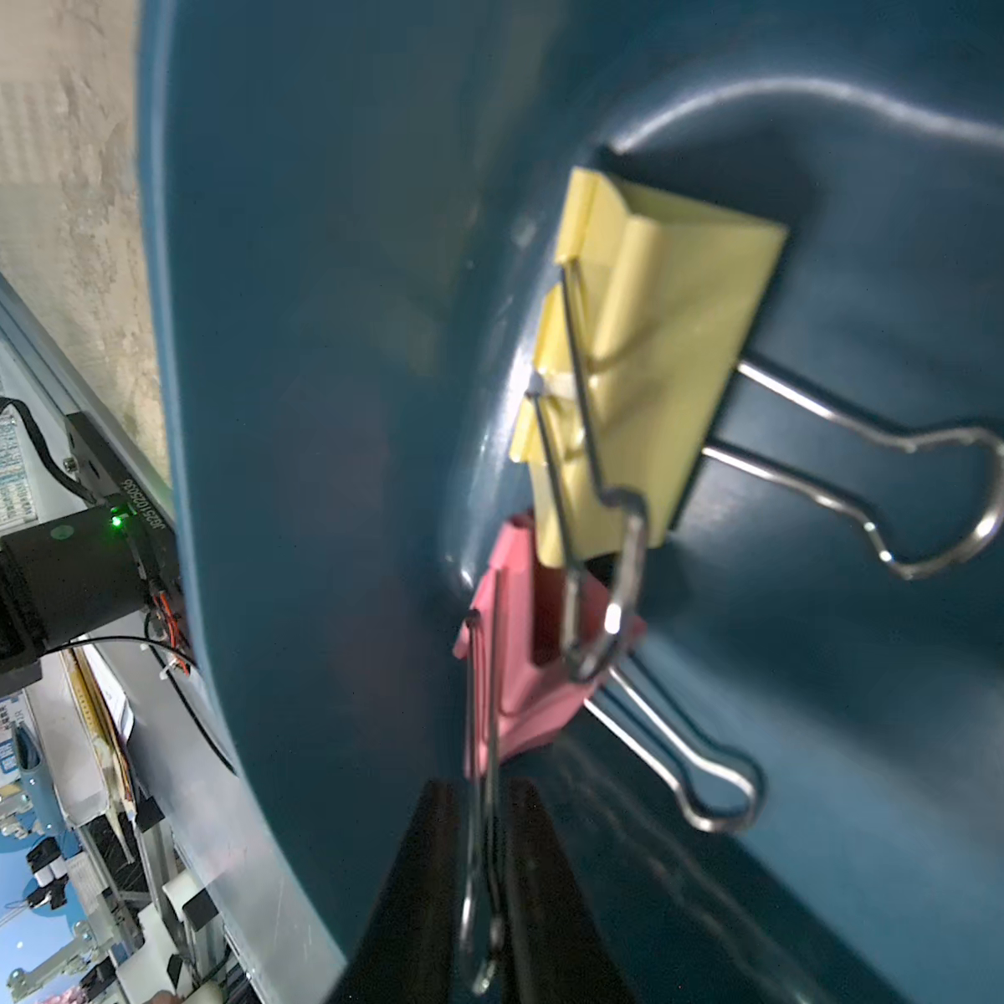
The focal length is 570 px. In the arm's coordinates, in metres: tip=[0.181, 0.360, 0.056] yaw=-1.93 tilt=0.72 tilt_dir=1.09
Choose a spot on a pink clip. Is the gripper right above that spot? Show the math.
Pink clip: pixel (517, 594)
Going straight down, the gripper lands at: (583, 710)
Offset right in the picture ≈ -0.010 m
Offset up in the picture ≈ 0.027 m
Picture right, in the arm's axes = (cos(yaw), sin(yaw)) = (cos(-1.93), sin(-1.93)) = (-0.352, -0.936)
Picture up, in the arm's axes = (-sin(yaw), cos(yaw)) = (0.936, -0.352)
Move = offset right * picture right + offset up * picture up = -0.010 * (-0.352, -0.936) + 0.027 * (0.936, -0.352) = (0.029, 0.000) m
New position = tip + move = (0.181, 0.360) + (0.029, 0.000) = (0.210, 0.360) m
Length of the move = sqrt(0.029^2 + 0.000^2) = 0.029 m
Lined up (within 0.02 m)? 0.029 >= 0.02, so no
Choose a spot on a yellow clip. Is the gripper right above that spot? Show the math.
Yellow clip: pixel (673, 259)
Going straight down, the gripper lands at: (583, 710)
Offset right in the picture ≈ 0.015 m
Offset up in the picture ≈ 0.083 m
Picture right, in the arm's axes = (cos(yaw), sin(yaw)) = (cos(-1.93), sin(-1.93)) = (-0.352, -0.936)
Picture up, in the arm's axes = (-sin(yaw), cos(yaw)) = (0.936, -0.352)
Move = offset right * picture right + offset up * picture up = 0.015 * (-0.352, -0.936) + 0.083 * (0.936, -0.352) = (0.072, -0.043) m
New position = tip + move = (0.181, 0.360) + (0.072, -0.043) = (0.253, 0.317) m
Length of the move = sqrt(0.072^2 + (-0.043)^2) = 0.084 m
Lined up (within 0.02 m)? 0.084 >= 0.02, so no
